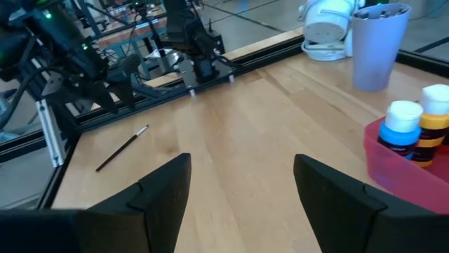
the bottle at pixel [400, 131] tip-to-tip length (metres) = 0.052
